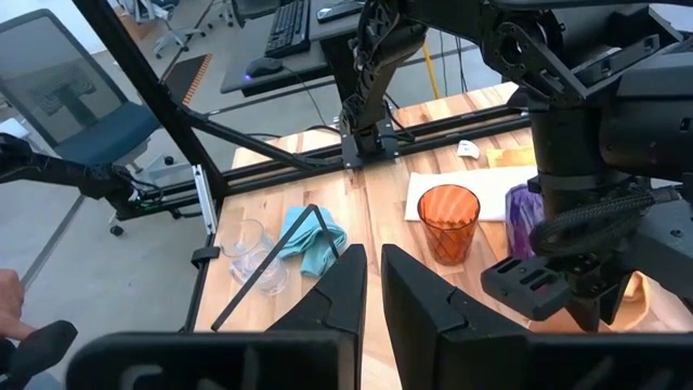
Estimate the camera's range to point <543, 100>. 0.228 m
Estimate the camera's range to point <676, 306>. 0.454 m
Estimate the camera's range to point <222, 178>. 0.816 m
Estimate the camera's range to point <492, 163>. 0.690 m
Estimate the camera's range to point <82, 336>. 1.721 m
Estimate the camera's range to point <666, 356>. 0.036 m
